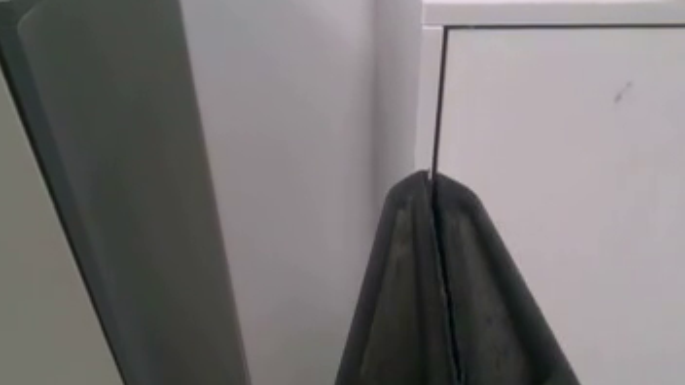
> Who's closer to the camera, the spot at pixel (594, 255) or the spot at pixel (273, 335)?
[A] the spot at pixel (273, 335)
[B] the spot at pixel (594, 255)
[B]
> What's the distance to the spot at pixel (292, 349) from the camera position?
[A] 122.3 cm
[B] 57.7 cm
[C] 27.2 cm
[B]
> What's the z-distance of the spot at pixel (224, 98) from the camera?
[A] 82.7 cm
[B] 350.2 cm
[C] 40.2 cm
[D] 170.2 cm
[C]
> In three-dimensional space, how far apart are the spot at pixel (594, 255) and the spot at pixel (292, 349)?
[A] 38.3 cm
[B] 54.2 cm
[A]
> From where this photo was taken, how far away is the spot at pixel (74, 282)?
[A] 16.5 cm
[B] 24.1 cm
[B]
